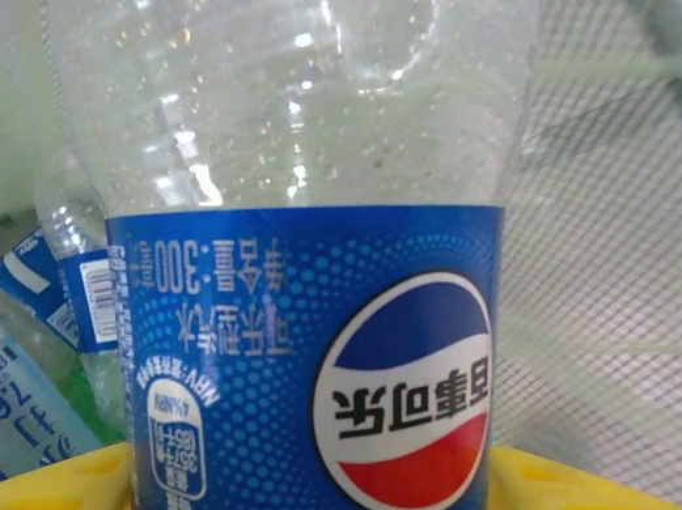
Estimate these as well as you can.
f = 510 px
Question: Check the wrist cam and decide if the hand goes up or down to aim at the blue label at pixel <306, 349>.
Answer: Up.

